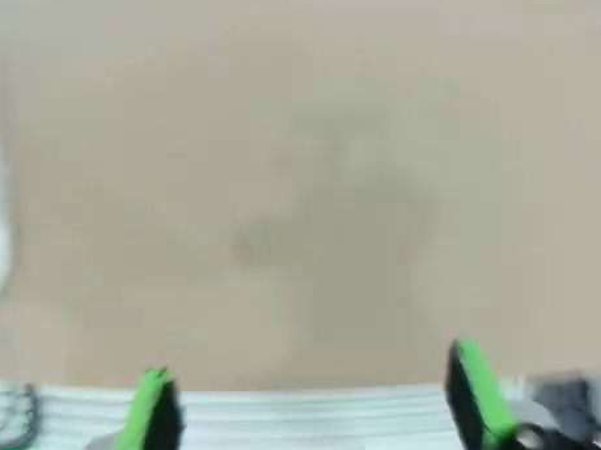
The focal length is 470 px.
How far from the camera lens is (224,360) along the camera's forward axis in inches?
17.44

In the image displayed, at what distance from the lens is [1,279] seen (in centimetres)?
46.6

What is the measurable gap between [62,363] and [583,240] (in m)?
0.56

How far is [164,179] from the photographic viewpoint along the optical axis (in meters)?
0.44

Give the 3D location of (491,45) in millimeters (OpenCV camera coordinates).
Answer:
(175, -171, 398)

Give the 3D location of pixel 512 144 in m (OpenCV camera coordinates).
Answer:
(0.194, -0.077, 0.404)

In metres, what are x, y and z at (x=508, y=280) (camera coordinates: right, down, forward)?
(0.195, 0.051, 0.413)

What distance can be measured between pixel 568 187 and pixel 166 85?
0.40 meters

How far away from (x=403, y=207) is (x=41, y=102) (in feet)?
1.28

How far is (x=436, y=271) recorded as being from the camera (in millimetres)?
419

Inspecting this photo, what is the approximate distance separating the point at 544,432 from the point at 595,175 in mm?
399

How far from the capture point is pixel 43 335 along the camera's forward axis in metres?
0.46

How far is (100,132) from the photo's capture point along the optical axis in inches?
17.33

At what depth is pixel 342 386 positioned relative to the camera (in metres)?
0.43

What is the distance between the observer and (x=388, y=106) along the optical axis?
16.23 inches

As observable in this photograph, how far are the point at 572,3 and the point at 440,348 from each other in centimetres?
37.3

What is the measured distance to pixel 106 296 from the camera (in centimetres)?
45.1

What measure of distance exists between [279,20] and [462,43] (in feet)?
0.56
